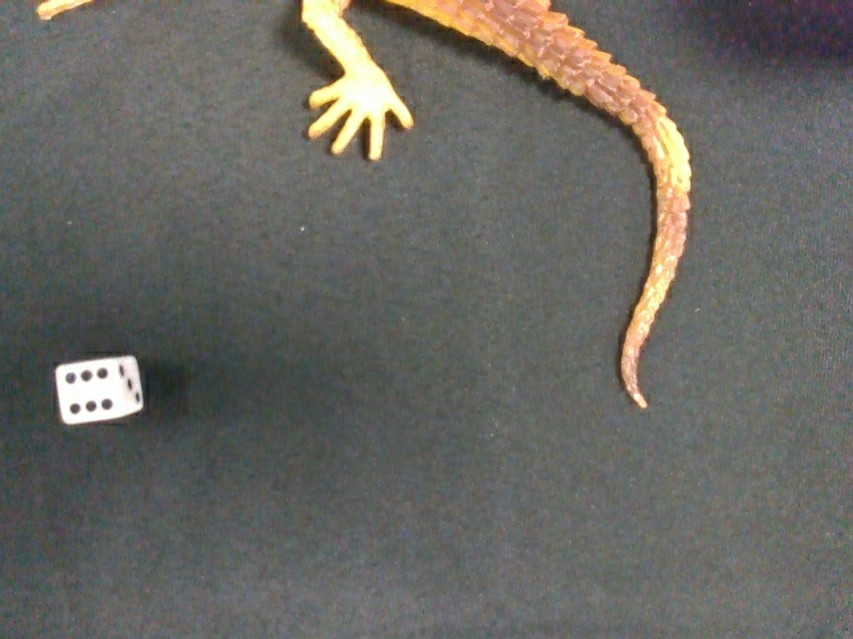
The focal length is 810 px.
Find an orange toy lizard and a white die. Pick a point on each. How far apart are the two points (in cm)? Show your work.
Orange toy lizard: at (673, 203), depth ≈ 22.4 cm
White die: at (97, 389), depth ≈ 21.5 cm
Gap across the image ≈ 16.2 cm
Depth gap = 22.4 - 21.5 = 0.9 cm
Total distance = sqrt(gap across the image^2 + depth gap^2) = sqrt(16.2^2 + 0.9^2) = 16.2 cm
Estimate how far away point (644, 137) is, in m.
0.22
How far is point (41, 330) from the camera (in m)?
0.23
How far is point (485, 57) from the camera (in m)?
0.23
